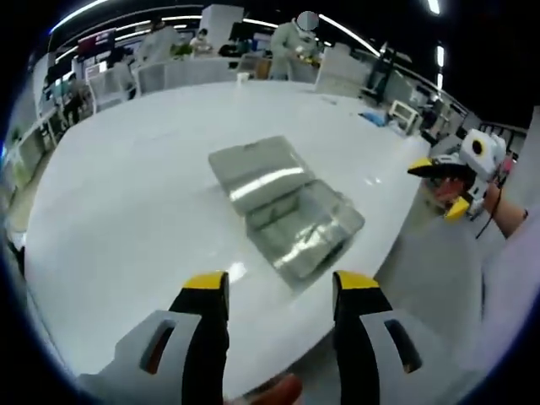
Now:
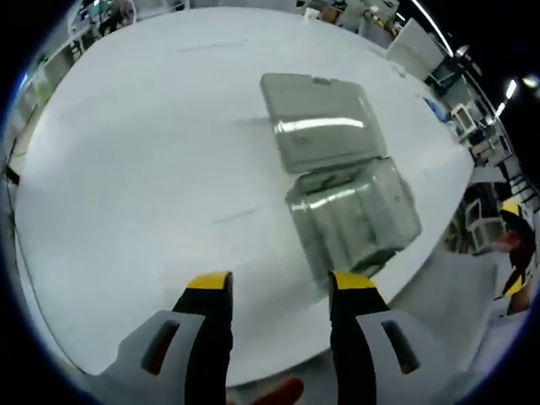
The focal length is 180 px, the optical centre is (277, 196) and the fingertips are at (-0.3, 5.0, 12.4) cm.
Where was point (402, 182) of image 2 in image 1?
[335, 193]
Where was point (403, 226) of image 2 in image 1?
[346, 225]
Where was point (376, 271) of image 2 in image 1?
[328, 263]
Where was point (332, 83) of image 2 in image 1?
[259, 143]
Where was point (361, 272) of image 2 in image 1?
[320, 268]
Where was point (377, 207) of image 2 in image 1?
[321, 219]
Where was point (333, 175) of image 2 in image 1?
[275, 206]
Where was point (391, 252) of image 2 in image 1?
[338, 246]
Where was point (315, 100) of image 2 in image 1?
[249, 160]
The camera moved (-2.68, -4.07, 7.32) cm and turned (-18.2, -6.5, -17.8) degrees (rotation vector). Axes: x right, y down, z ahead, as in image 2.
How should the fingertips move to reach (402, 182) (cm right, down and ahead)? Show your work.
In image 1: (335, 193)
Lens distortion: too large to triangulate
Depth ≈ 20.8 cm
Right of the camera ≈ 17.5 cm
Down from the camera ≈ -1.9 cm
From the fingertips = (right, down, depth) − fingertips = (17.5, -1.9, 20.8) − (-0.3, 5.0, 12.4) = (17.8, -6.9, 8.4) cm
If I closed now, would that point be between the fingertips? no
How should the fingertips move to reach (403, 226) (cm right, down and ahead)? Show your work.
In image 1: (346, 225)
Lens distortion: too large to triangulate
Depth ≈ 18.1 cm
Right of the camera ≈ 15.7 cm
Down from the camera ≈ 3.8 cm
From the fingertips = (right, down, depth) − fingertips = (15.7, 3.8, 18.1) − (-0.3, 5.0, 12.4) = (16.0, -1.2, 5.7) cm
If I closed now, would that point be between the fingertips? no
